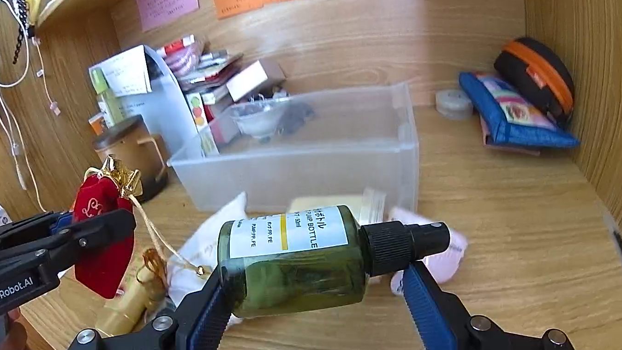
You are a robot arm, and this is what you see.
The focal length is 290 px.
Poking the blue pouch so it drifts toward the green pump bottle at (304, 259): right or left side, as the camera sees it?
right
Is pulling the green pump bottle at (304, 259) to the right in the photo a way to move it away from the blue pouch?
no
With focus locked on the green pump bottle at (304, 259), does the blue pouch sit in front of the focus or behind the focus?
behind the focus
